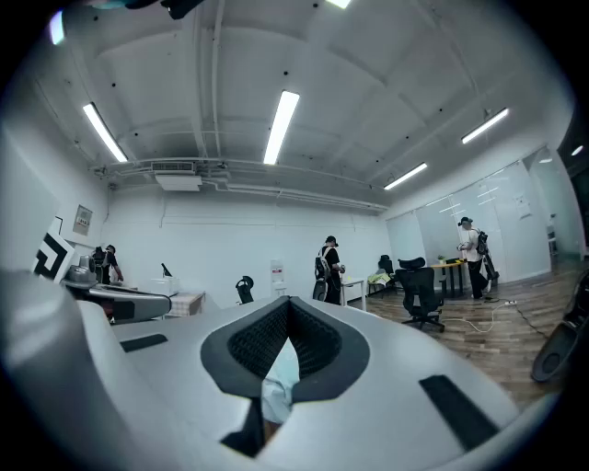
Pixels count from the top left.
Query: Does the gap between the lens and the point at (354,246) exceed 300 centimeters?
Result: yep
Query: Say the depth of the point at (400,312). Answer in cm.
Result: About 203.2 centimeters.
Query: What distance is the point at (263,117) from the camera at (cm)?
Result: The depth is 199.0 centimeters.
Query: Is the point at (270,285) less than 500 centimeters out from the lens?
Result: yep
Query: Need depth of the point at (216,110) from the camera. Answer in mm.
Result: Roughly 1688 millimeters from the viewpoint.
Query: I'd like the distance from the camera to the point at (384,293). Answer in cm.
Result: That's 344.6 centimeters.
